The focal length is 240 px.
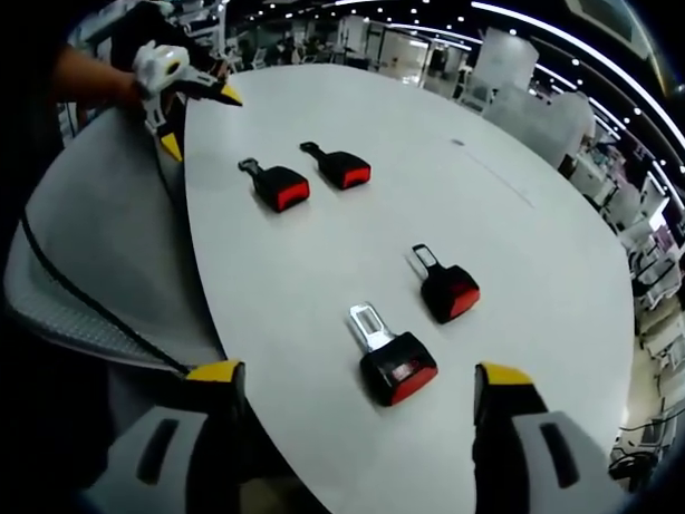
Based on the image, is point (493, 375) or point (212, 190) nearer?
point (493, 375)

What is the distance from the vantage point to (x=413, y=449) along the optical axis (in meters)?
0.134

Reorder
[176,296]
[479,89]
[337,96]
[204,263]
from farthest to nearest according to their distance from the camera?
[479,89], [337,96], [204,263], [176,296]

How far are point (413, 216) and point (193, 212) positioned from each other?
29.8cm

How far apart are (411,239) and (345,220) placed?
0.268ft

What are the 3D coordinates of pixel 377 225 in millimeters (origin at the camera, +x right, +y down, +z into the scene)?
(42, -38, 280)

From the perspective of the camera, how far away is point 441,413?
15.4 cm

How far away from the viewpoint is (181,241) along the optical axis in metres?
0.254

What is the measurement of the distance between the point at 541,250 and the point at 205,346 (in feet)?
1.592

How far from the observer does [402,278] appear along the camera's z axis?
0.236 metres

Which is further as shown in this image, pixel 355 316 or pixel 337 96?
pixel 337 96

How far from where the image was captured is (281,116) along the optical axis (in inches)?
19.92

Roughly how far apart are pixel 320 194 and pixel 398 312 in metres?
0.185

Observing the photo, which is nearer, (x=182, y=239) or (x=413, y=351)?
(x=413, y=351)

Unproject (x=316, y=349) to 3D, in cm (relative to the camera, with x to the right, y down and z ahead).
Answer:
(-2.2, 7.7, 18.4)

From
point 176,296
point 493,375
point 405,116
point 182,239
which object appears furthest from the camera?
point 405,116

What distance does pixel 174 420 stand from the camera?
43 millimetres

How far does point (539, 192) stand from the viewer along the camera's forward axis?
1.448 feet

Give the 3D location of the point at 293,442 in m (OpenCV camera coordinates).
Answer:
(-0.038, 0.138, 0.134)

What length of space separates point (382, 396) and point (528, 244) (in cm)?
33.4

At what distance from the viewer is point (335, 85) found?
32.53 inches

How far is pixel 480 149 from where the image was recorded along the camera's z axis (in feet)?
1.705

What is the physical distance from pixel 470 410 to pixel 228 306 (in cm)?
24.2
